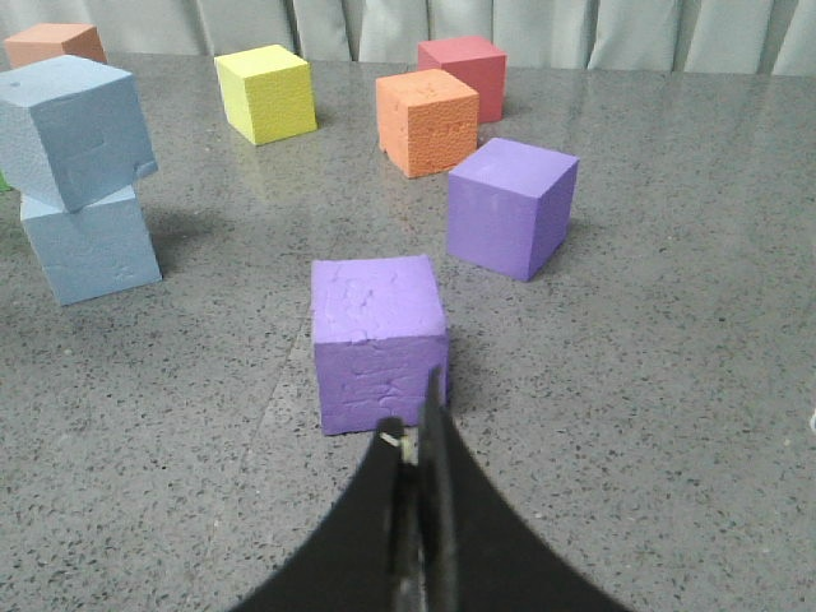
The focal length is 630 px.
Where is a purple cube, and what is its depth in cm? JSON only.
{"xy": [511, 190], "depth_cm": 35.9}
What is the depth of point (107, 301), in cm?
38.0
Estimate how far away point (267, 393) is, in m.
0.320
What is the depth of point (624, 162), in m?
0.513
